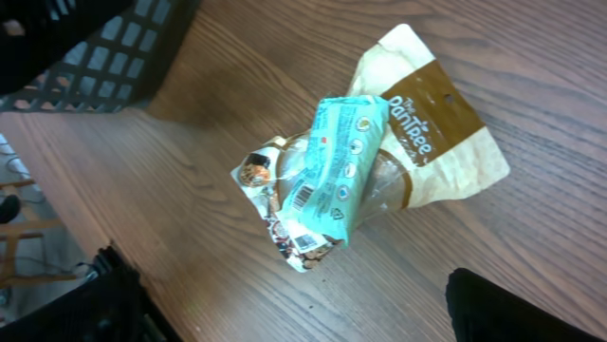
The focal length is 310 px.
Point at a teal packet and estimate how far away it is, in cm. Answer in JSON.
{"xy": [321, 203], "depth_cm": 26.1}
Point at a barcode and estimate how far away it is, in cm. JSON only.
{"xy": [304, 193], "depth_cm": 28.2}
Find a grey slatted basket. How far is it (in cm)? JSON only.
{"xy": [106, 77], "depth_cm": 34.9}
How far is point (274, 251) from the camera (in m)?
0.349
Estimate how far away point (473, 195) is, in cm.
26.3
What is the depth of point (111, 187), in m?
0.472
